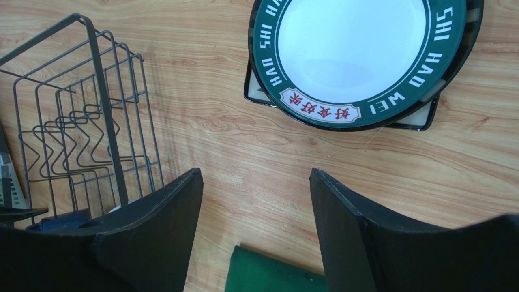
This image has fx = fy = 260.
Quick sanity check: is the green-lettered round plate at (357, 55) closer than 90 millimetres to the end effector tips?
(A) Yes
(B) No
(B) No
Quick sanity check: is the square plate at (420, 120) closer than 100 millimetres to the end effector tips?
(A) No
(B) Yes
(A) No
